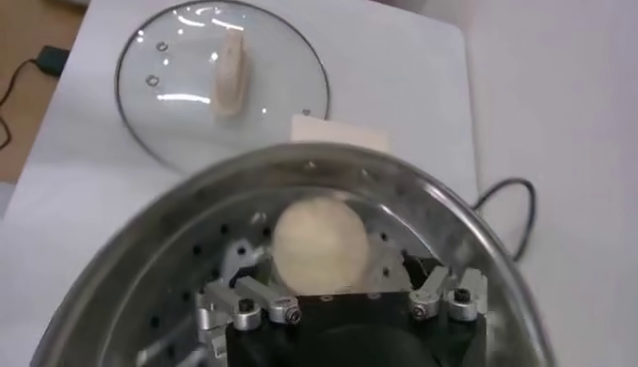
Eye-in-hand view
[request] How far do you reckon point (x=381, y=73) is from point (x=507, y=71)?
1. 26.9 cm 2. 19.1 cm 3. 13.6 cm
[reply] 2.
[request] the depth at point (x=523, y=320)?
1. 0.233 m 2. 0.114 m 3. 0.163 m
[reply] 1.
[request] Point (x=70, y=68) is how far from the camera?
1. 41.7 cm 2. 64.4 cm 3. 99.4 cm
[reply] 1.
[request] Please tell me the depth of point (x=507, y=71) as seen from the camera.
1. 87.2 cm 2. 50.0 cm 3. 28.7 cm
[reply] 2.
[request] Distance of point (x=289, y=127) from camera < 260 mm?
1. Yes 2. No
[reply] 2.
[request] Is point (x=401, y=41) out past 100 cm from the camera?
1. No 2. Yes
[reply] 1.
